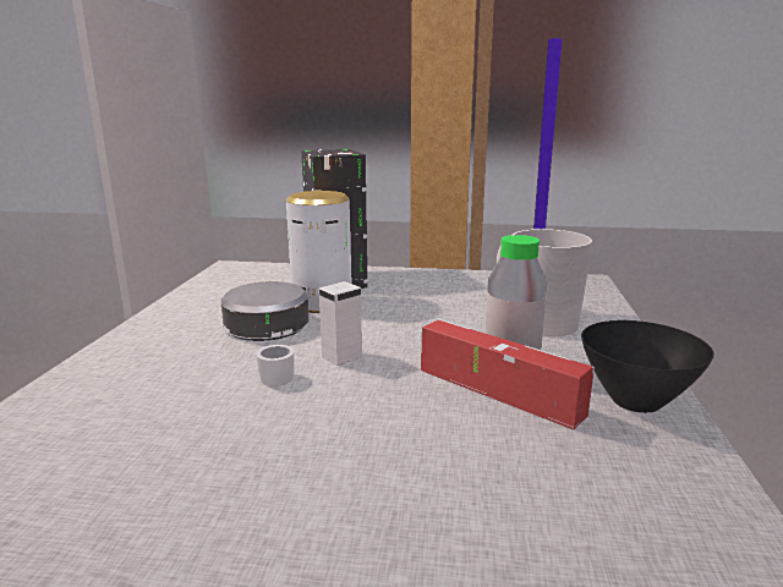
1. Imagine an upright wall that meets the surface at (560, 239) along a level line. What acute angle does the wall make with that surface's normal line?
89°
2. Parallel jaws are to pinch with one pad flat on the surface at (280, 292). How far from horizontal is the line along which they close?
90°
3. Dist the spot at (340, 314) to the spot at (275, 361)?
68 millimetres
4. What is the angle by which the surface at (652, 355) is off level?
60°
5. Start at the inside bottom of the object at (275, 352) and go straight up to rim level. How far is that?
21 millimetres
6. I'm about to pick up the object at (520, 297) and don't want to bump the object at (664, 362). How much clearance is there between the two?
35 millimetres
